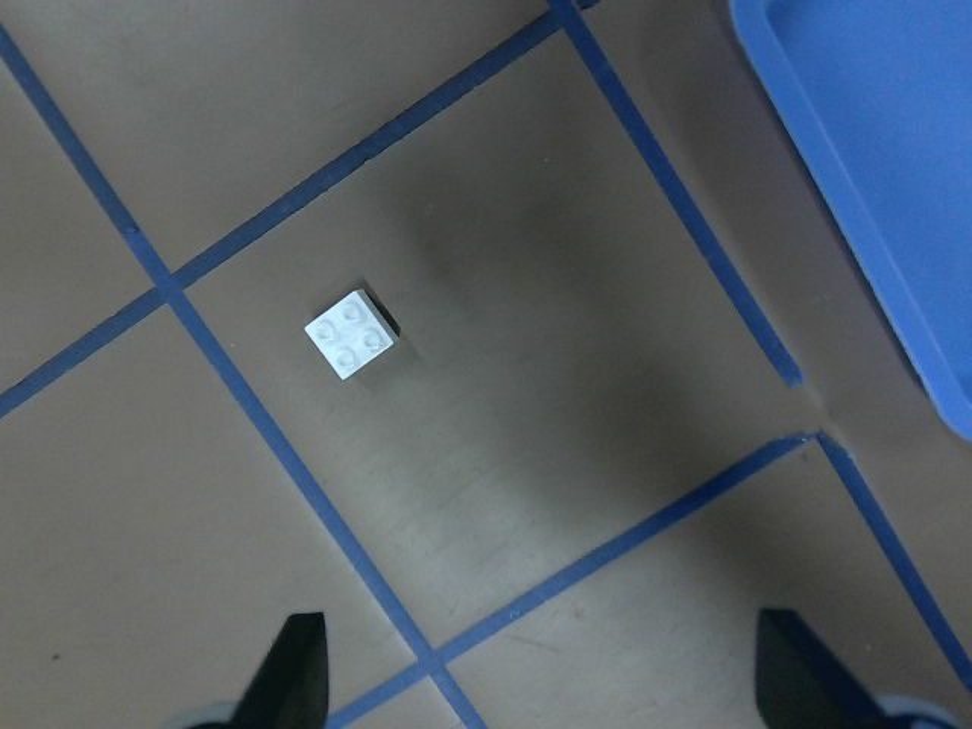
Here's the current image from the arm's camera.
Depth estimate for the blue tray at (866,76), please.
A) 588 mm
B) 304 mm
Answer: B
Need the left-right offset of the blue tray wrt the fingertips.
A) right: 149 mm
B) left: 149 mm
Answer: A
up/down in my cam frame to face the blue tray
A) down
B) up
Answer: B
